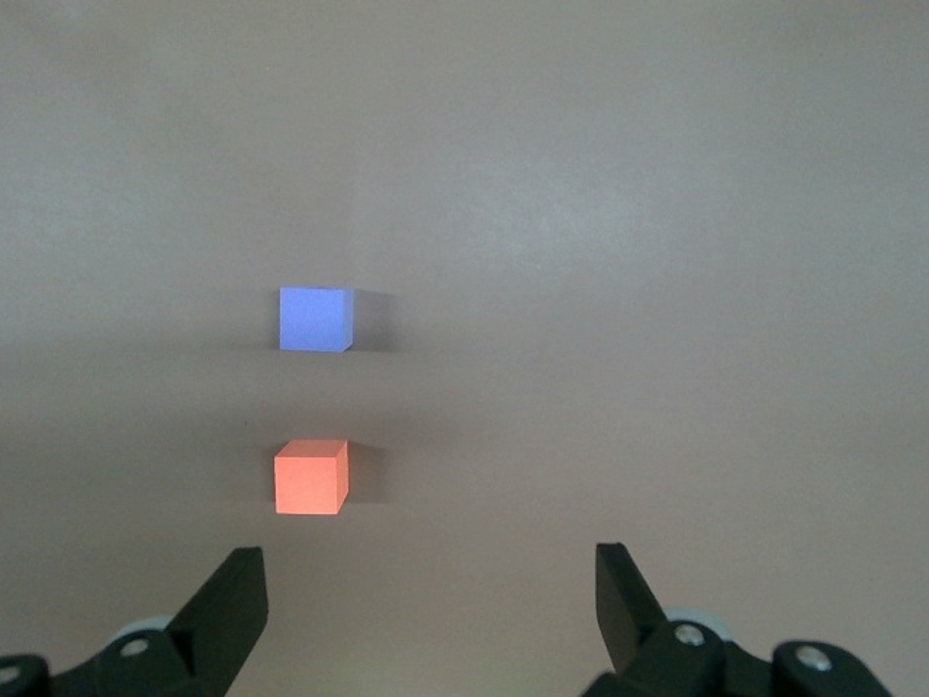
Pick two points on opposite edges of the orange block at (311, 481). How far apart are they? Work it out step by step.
Physical size ≈ 7.5 cm
Edges: (311, 440), (311, 513)
Size in pixels = 513 - 440 = 73 px
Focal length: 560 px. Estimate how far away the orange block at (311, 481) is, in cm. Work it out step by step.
Distance = focal length · physical size / size in pixels = 560 · 7.5 / 73 = 57.5 cm
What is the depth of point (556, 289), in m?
0.593
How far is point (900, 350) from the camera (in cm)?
60.7
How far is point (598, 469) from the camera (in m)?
0.624
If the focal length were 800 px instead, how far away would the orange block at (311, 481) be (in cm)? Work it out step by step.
Distance = focal length · physical size / size in pixels = 800 · 7.5 / 73 = 82.2 cm
